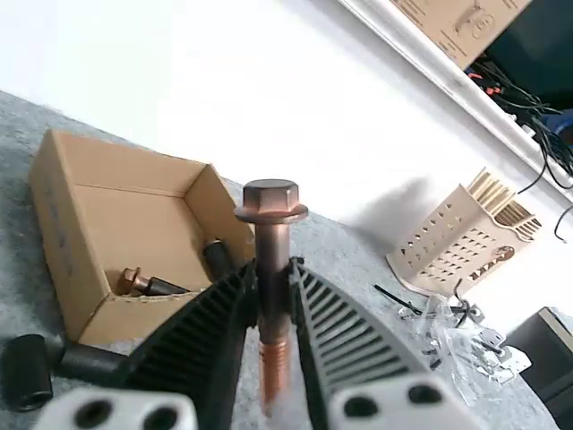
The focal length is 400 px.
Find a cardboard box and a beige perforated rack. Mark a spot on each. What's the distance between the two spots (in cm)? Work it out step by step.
Cardboard box: pixel (118, 206), depth: about 34.7 cm
Beige perforated rack: pixel (476, 230), depth: about 53.9 cm
Gap across the image: about 39.7 cm
Depth gap = 53.9 - 34.7 = 19.2 cm
Straight-line distance = sqrt(gap across the image^2 + depth gap^2) = sqrt(39.7^2 + 19.2^2) = 44.1 cm
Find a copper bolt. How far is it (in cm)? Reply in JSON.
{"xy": [271, 206], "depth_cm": 12.1}
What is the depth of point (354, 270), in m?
0.540
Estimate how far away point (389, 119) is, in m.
0.539
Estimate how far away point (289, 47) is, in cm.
43.5
